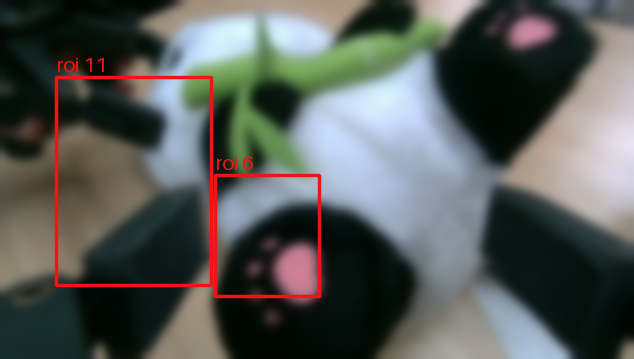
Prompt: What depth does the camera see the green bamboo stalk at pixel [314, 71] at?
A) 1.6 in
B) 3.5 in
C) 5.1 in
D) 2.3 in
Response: C

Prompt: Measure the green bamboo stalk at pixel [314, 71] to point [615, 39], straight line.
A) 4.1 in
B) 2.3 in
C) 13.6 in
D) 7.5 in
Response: C

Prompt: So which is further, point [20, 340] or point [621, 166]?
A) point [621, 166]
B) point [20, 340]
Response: A

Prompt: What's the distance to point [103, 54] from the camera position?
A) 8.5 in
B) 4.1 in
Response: A

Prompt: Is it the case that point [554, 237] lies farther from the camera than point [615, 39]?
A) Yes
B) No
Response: B

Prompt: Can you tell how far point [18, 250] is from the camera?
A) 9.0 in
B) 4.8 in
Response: A

